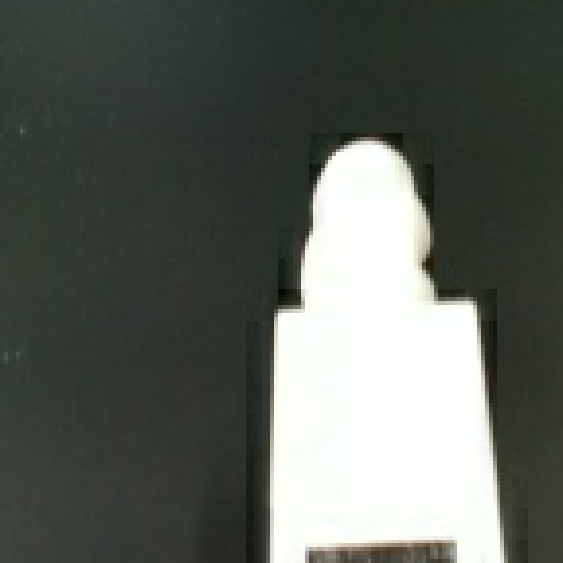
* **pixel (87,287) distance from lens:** 13.7 centimetres
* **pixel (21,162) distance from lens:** 15.2 centimetres
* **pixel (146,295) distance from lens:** 13.5 centimetres
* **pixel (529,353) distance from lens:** 12.2 centimetres
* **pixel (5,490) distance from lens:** 12.1 centimetres
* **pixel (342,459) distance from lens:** 8.0 centimetres
